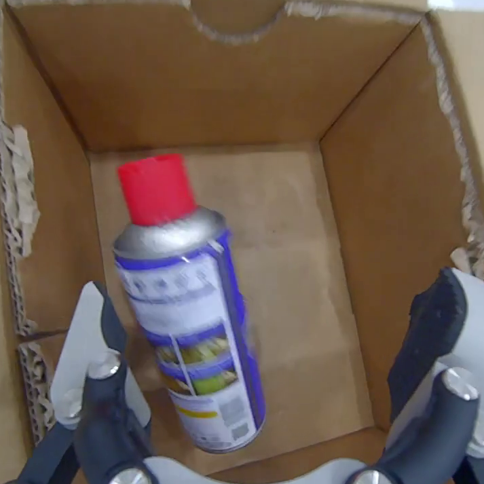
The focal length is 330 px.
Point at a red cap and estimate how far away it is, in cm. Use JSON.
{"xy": [157, 193], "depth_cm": 15.2}
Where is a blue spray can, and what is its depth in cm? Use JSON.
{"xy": [176, 269], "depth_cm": 15.4}
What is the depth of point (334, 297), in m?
0.318
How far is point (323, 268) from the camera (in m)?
0.319
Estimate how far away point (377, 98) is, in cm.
23.3
